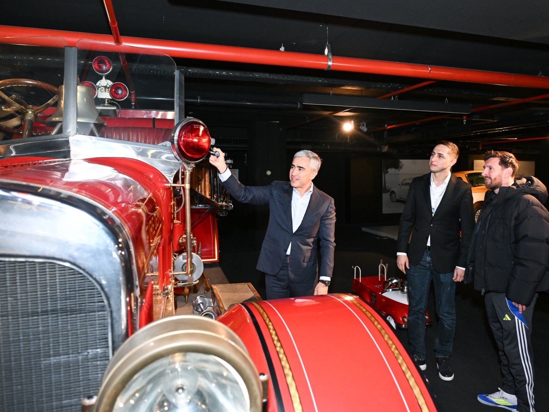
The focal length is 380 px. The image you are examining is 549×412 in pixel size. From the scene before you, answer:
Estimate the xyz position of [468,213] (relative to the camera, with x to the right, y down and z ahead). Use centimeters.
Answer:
(163, 6, 312)

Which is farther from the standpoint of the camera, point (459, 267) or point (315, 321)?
point (459, 267)

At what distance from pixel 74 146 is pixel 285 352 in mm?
1340

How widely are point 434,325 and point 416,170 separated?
10.9 m

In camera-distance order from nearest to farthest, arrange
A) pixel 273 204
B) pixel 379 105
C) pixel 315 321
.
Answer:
pixel 315 321, pixel 273 204, pixel 379 105

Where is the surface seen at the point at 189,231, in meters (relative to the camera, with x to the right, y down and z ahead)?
(-0.38, 0.11, 1.67)

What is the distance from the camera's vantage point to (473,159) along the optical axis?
52.0ft

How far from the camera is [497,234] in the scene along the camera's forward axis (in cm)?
272

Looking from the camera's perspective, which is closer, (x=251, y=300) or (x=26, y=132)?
(x=26, y=132)

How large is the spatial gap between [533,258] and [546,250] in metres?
0.10

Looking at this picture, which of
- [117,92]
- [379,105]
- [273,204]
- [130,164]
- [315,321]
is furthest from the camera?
[379,105]

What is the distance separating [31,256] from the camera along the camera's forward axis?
0.93m

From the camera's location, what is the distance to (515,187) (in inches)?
107

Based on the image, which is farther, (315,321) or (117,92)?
(117,92)

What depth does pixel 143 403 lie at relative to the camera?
84 centimetres

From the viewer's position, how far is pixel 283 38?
4.69 m

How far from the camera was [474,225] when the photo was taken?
3125 mm

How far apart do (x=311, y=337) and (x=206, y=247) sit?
4522 millimetres

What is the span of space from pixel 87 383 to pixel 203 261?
4619 millimetres

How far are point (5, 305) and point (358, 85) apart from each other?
5.69 m

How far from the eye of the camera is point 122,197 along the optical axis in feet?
4.07

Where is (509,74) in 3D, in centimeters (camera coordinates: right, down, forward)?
(305, -171, 482)

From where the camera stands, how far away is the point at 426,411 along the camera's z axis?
1.27 meters
